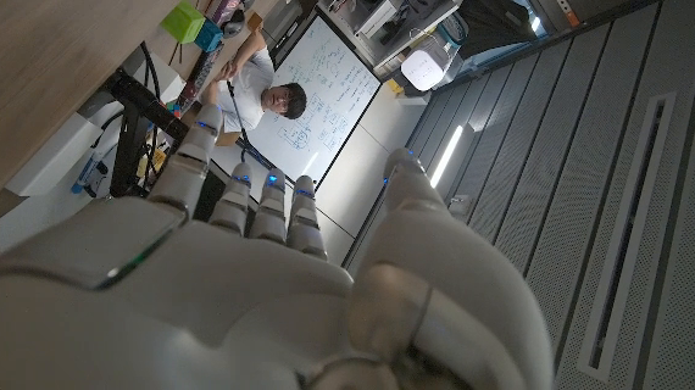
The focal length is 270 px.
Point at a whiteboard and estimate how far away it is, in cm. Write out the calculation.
Position in the image: (299, 144)
Endpoints: (274, 163), (347, 48)
Size in the image = √((347 − 274)² + (163 − 48)²) = 136 px
Physical size ≈ 114.3 cm
Distance from the camera = focal length × physical size / size in the image = 270 × 114.3 / 136 = 226.9 cm
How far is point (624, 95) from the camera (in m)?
1.413
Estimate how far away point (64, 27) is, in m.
0.302
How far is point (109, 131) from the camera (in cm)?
60.6
